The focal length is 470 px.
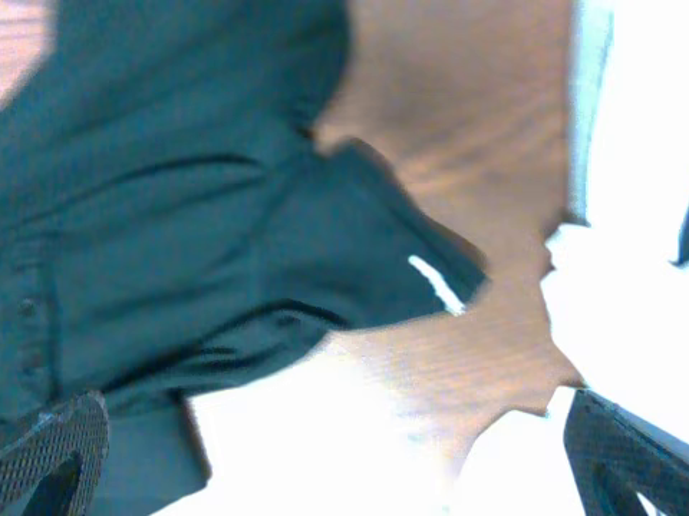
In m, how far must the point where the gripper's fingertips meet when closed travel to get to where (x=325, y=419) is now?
0.261

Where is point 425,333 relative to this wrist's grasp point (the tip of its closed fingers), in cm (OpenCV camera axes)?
(6.2, 2.1, 25.0)

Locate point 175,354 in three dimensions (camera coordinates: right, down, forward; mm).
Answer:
(-127, 73, 348)

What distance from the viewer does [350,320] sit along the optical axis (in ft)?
1.134

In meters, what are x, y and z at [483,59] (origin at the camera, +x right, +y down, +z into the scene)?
(0.108, -0.155, 0.363)

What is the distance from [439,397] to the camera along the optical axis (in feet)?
1.116

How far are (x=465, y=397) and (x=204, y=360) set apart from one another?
19.4 centimetres

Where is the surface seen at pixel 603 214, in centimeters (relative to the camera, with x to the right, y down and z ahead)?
(17.9, -3.0, 32.4)

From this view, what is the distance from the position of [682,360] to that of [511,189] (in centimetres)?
15.5

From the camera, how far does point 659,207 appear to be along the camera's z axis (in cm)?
31.8

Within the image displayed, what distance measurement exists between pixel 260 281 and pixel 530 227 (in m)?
0.206

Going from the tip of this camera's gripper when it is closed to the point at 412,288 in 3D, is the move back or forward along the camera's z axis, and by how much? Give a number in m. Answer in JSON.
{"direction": "forward", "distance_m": 0.249}

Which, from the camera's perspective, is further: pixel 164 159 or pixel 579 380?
pixel 164 159

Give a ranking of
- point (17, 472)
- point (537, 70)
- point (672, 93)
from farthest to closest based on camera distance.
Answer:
point (537, 70), point (672, 93), point (17, 472)

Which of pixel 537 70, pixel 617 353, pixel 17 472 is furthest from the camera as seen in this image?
pixel 537 70

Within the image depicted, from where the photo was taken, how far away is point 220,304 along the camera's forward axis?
351 millimetres

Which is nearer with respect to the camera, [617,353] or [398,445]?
[617,353]

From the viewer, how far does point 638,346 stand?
11.77 inches

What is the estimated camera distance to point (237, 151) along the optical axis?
0.362 m

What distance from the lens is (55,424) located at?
78 millimetres

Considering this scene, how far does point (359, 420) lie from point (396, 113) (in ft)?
0.766

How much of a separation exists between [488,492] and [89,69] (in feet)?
1.459

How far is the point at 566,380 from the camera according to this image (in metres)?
0.338

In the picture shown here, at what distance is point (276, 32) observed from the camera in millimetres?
370

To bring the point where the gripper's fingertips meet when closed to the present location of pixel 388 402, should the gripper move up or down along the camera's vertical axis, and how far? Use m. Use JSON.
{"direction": "down", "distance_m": 0.071}

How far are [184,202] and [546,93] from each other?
291 millimetres
